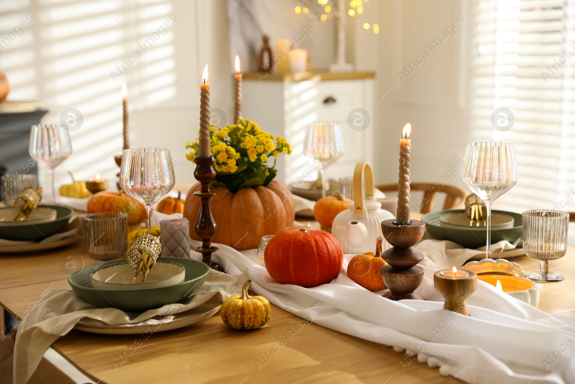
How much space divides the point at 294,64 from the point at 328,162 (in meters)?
2.28

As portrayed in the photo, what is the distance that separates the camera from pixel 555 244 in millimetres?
1249

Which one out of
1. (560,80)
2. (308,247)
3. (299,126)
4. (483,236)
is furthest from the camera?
(299,126)

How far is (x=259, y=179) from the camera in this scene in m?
1.52

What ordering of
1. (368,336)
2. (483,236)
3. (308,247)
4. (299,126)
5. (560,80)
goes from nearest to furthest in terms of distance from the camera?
(368,336), (308,247), (483,236), (560,80), (299,126)

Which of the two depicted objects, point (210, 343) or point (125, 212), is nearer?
point (210, 343)

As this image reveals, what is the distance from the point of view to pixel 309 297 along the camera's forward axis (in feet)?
3.72

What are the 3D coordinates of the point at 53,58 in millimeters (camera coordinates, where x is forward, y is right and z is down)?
(3557, -1431, -813)

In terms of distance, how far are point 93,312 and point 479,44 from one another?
3170mm

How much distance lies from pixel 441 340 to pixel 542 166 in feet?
8.88

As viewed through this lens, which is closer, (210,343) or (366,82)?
(210,343)

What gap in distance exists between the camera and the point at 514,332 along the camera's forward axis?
86 cm

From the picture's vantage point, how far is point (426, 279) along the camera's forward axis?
1.12 metres

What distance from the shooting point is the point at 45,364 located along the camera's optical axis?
1461 millimetres

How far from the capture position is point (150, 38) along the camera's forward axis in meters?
3.84

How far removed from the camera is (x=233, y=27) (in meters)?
3.96

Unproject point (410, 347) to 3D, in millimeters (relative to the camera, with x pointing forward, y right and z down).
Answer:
(916, 194, 244)

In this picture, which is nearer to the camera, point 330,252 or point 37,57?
point 330,252

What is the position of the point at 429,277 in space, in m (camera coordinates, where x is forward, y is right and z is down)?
(1.16, 0.28, 0.17)

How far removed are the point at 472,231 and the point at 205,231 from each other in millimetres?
654

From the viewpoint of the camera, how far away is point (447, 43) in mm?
3754

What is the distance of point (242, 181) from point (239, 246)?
0.17 m

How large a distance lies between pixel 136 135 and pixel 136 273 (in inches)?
116
